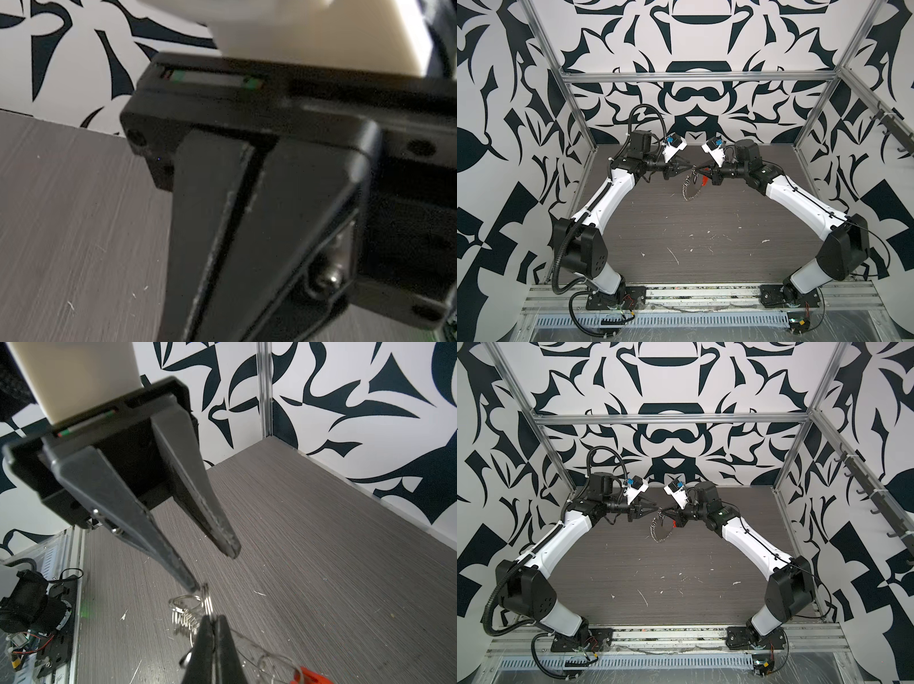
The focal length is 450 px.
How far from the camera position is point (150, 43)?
0.722 m

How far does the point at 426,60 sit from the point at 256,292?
64 millimetres

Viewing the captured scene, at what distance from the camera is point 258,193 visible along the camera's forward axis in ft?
0.376

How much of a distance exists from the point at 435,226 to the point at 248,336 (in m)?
0.058

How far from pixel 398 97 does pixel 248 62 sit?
3.8 centimetres

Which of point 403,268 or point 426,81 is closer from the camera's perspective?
point 426,81

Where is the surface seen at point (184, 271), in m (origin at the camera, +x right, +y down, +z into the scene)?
(-0.011, 0.023, 0.112)

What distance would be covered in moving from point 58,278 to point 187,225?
0.413 m

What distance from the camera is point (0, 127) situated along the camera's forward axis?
0.666 m

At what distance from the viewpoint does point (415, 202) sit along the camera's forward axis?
0.444 ft

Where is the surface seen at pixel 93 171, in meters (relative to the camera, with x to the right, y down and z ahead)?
(-0.195, -0.001, 0.638)

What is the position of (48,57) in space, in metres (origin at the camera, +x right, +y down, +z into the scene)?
(-0.297, -0.179, 0.727)

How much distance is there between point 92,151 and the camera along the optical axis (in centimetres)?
67.9

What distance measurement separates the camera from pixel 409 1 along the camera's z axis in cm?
11.0

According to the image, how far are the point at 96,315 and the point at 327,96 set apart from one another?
39.3 cm

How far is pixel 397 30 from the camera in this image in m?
0.113

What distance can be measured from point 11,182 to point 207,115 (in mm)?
533

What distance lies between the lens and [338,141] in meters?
0.116

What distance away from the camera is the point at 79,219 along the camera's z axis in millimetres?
557
